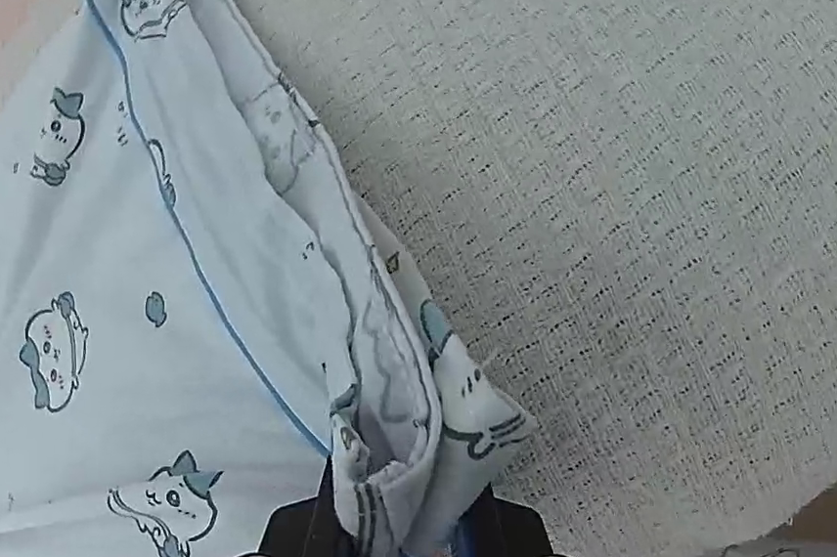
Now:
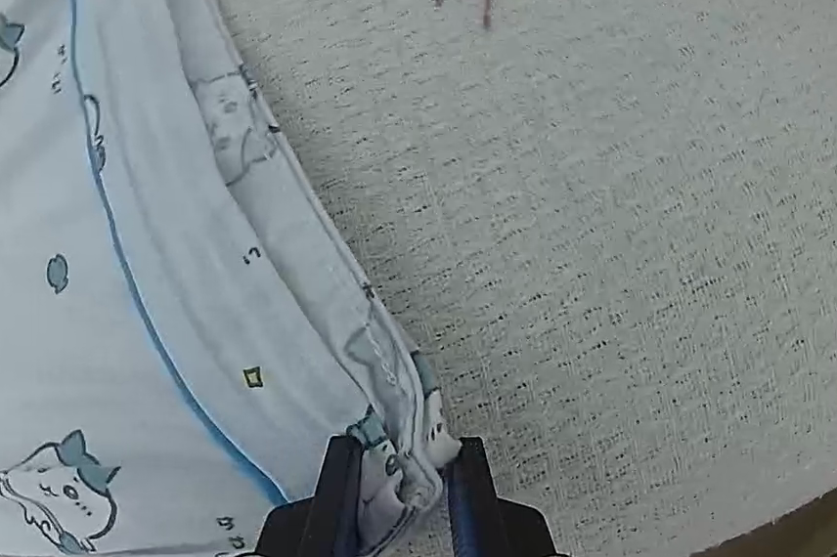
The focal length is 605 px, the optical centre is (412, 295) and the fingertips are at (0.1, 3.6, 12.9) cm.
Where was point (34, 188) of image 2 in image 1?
[117, 235]
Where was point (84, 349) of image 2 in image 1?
[185, 372]
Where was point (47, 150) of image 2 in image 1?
[124, 199]
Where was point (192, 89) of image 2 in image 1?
[240, 110]
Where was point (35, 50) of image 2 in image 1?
[98, 112]
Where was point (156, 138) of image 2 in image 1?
[214, 163]
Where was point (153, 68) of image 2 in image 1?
[201, 100]
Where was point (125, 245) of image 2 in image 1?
[205, 269]
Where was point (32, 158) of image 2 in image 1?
[112, 209]
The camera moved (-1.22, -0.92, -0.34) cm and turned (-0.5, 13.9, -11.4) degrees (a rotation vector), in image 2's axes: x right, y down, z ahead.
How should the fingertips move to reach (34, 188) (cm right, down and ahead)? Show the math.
In image 1: (117, 235)
Lens distortion: too large to triangulate
Estimated depth ≈ 14.6 cm
Right of the camera ≈ -10.8 cm
Down from the camera ≈ -3.1 cm
From the fingertips = (right, down, depth) − fingertips = (-10.8, -3.1, 14.6) − (0.1, 3.6, 12.9) = (-10.9, -6.7, 1.7) cm
Is that point where the fingertips would close? no
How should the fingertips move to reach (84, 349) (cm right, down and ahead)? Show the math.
In image 1: (185, 372)
Lens distortion: too large to triangulate
Estimated depth ≈ 13.7 cm
Right of the camera ≈ -8.3 cm
Down from the camera ≈ 1.4 cm
From the fingertips = (right, down, depth) − fingertips = (-8.3, 1.4, 13.7) − (0.1, 3.6, 12.9) = (-8.4, -2.2, 0.8) cm
Is that point where the fingertips would close? no
